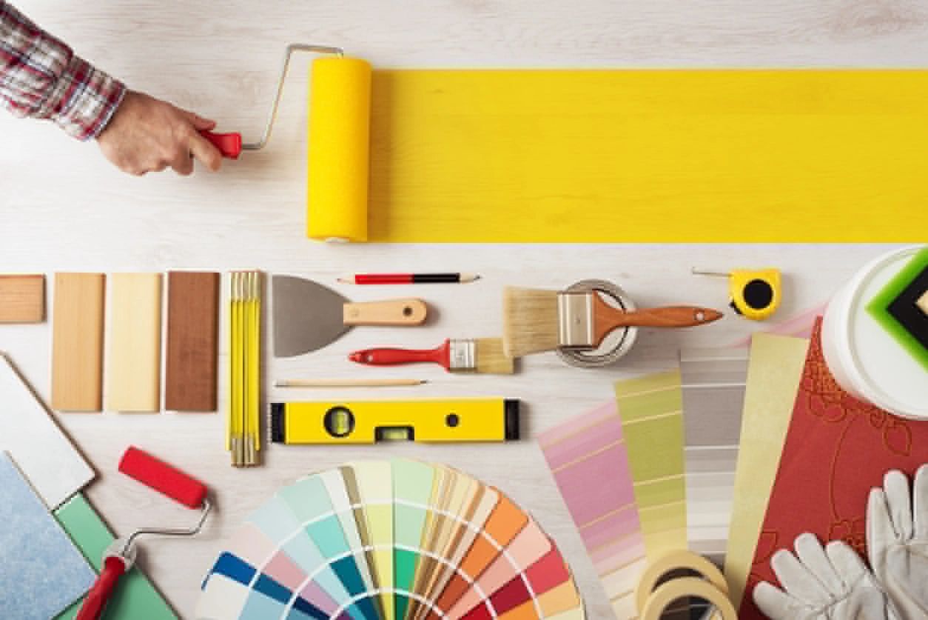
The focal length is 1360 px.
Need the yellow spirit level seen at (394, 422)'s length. roughly 0.31 m
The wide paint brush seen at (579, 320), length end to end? roughly 0.25 m
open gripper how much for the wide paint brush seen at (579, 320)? roughly 0.07 m
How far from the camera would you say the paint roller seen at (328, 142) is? roughly 1.65 m
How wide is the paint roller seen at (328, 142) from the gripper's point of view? roughly 0.24 m
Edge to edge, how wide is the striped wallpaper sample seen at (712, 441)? roughly 0.07 m
